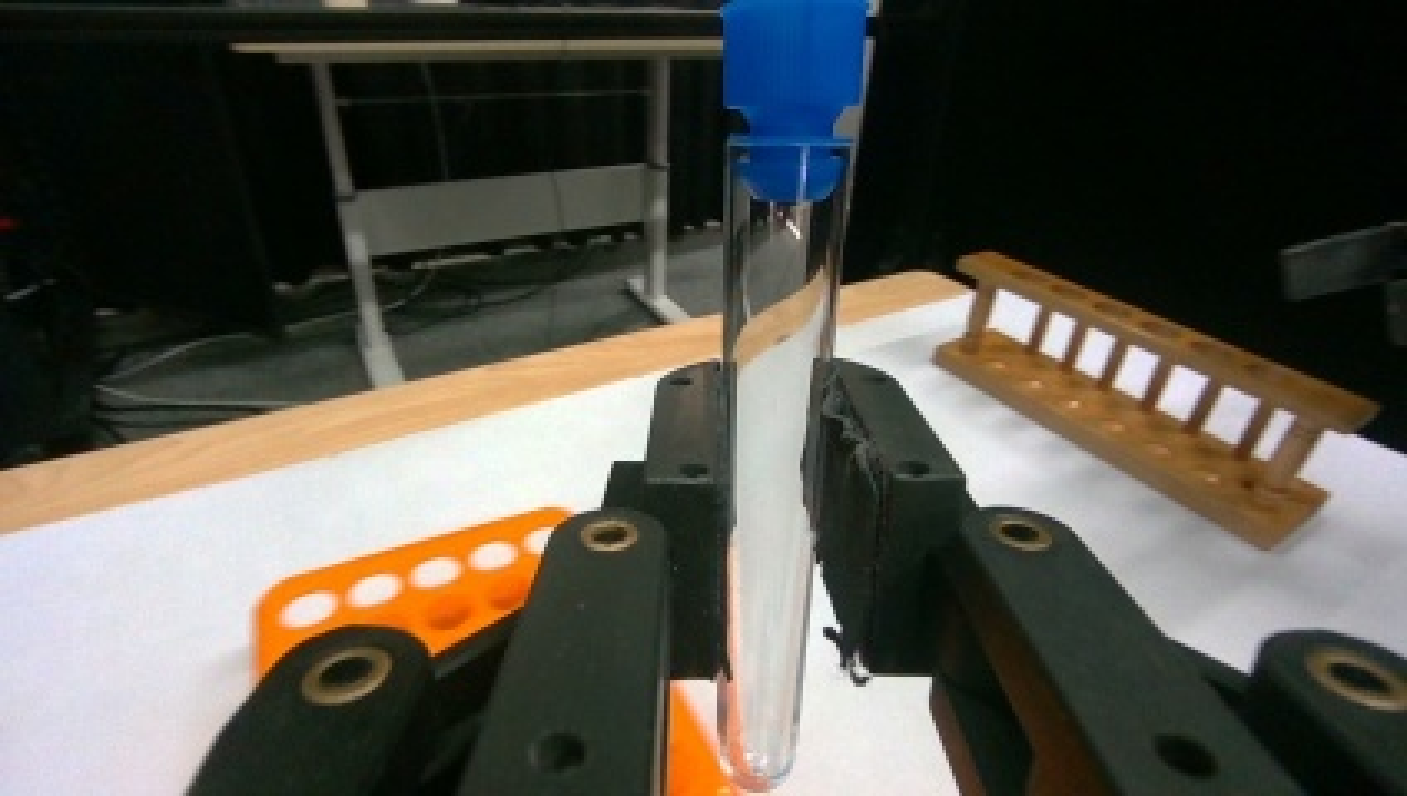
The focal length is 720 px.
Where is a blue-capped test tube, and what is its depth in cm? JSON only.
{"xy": [794, 41], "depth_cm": 6.4}
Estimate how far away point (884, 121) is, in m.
1.51
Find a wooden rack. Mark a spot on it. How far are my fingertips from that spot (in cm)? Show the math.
Where the fingertips would meet: pixel (764, 447), depth: about 11.4 cm
Wooden rack: pixel (1249, 492), depth: about 40.7 cm
Ahead = object depth - fingertip depth = 40.7 - 11.4 = 29.3 cm
Right of the fingertips: about 30.1 cm
Down from the fingertips: about 4.5 cm
Total distance = sqrt(ahead^2 + right^2 + down^2) = sqrt(29.3^2 + 30.1^2 + 4.5^2) = 42.2 cm
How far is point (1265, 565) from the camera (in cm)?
37.9
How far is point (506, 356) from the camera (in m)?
1.79
